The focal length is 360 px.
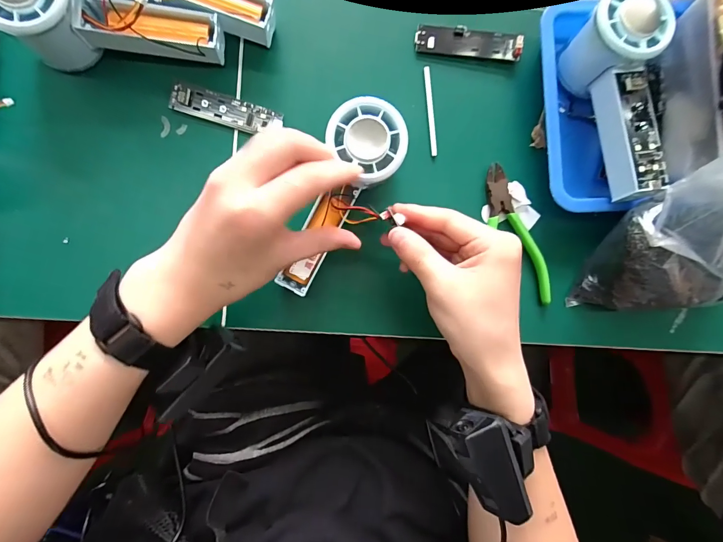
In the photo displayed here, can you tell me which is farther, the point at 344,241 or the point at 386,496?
the point at 386,496

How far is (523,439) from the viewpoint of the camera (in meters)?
0.231

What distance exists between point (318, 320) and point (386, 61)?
23.5 centimetres

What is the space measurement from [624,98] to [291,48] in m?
0.271

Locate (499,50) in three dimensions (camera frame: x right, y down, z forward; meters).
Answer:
(0.120, -0.193, 0.316)

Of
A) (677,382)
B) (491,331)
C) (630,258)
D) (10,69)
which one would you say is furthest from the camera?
(677,382)

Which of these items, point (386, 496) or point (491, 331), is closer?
point (491, 331)

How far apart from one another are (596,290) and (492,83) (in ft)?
0.659

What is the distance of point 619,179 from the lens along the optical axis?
0.280 m

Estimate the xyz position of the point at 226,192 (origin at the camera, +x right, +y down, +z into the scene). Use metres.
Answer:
(-0.074, -0.043, 0.198)

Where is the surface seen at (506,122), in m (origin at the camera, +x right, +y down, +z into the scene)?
(0.129, -0.131, 0.321)

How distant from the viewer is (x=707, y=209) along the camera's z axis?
192 millimetres

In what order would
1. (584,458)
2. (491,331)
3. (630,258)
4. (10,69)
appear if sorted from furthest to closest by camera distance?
1. (584,458)
2. (10,69)
3. (630,258)
4. (491,331)

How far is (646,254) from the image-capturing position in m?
0.261

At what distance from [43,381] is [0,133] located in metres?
0.220

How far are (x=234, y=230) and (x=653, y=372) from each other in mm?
794

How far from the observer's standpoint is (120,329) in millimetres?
217

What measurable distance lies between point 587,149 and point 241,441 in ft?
1.393

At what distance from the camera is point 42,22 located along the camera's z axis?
0.249 m

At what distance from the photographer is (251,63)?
0.311 meters

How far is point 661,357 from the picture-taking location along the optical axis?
0.613m

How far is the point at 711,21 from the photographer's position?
26.3 centimetres
